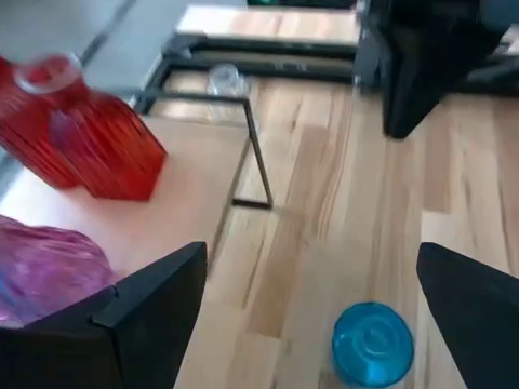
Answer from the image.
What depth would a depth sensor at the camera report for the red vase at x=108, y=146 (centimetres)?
24.1 cm
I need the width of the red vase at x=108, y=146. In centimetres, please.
5.4 cm
